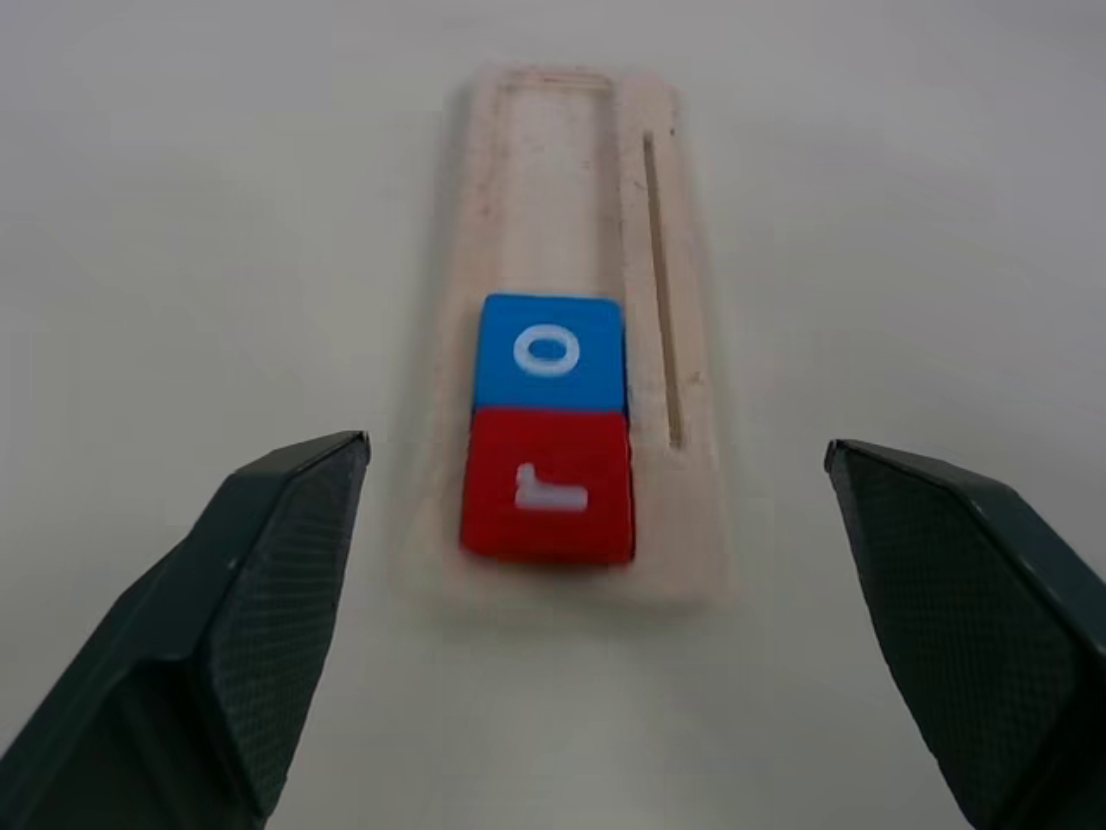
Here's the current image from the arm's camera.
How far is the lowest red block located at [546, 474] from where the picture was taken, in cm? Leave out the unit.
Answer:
13.2
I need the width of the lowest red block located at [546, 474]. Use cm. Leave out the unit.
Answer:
3.2
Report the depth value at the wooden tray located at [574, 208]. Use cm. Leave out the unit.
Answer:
19.4
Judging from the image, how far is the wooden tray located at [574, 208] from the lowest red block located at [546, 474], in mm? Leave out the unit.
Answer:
94
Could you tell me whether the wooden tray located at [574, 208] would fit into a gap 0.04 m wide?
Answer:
no
